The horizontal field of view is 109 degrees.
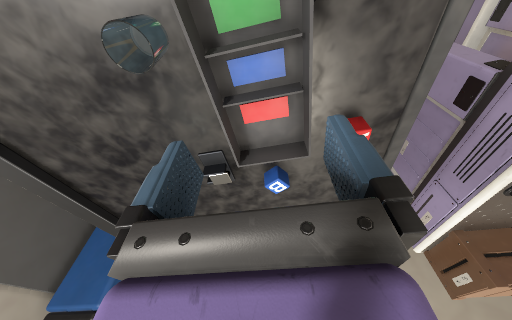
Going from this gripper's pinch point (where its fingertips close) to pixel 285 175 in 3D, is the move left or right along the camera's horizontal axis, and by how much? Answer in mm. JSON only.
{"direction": "right", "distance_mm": 73}

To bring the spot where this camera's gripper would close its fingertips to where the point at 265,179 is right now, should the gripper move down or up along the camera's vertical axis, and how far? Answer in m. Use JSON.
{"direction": "down", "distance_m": 0.056}

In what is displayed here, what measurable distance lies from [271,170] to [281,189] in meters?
0.052

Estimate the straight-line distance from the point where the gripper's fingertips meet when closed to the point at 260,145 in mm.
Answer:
271

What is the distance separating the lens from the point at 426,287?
7.461 ft

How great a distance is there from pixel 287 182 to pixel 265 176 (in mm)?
57

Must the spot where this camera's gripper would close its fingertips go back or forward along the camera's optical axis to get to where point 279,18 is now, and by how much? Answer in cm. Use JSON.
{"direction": "forward", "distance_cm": 10.9}

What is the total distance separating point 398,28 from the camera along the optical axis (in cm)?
25.5

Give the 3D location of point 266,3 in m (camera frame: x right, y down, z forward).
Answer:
(0.013, -0.196, 0.229)

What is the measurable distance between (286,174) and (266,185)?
0.201 feet

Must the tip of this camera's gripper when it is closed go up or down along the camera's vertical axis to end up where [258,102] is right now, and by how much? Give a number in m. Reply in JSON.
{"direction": "up", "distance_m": 0.095}

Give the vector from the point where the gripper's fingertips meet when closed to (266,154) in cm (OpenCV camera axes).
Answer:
(2.2, -0.4, 25.6)

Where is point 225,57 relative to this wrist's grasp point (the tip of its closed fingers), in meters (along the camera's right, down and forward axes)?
(-0.047, -0.147, 0.145)

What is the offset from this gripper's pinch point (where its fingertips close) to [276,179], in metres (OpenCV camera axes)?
(0.047, 0.053, 0.292)

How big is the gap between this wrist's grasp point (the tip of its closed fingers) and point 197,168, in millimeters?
48

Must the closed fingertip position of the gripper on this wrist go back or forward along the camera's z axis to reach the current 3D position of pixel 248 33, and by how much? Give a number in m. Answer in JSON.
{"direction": "forward", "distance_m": 0.123}

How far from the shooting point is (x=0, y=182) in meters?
1.501

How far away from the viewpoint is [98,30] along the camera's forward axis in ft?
0.832

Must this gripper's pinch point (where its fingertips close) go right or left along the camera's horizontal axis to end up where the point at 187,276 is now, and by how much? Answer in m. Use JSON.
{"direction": "left", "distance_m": 0.022}

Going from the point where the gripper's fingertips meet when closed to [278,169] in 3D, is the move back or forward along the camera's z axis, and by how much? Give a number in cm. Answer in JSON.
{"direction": "forward", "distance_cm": 31.1}
